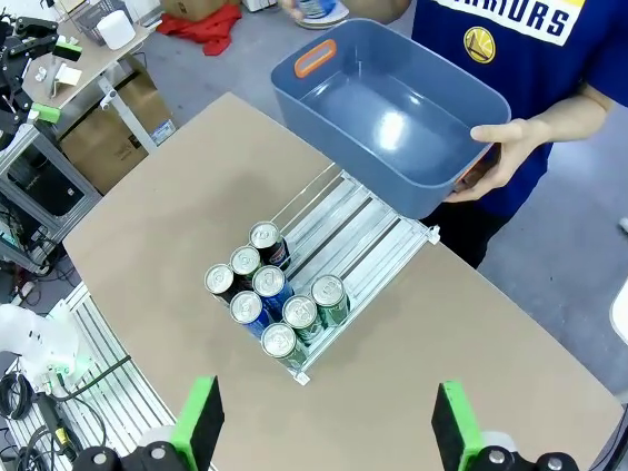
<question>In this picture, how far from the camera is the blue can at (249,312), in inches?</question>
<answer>Approx. 23.9 in.</answer>
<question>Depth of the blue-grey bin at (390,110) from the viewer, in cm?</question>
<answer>Approx. 58.2 cm.</answer>
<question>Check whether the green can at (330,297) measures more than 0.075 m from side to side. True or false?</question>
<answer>False.</answer>
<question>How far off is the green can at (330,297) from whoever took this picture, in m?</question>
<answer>Approx. 0.600 m.</answer>
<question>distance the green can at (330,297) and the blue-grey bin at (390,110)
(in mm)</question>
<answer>Approx. 302 mm.</answer>
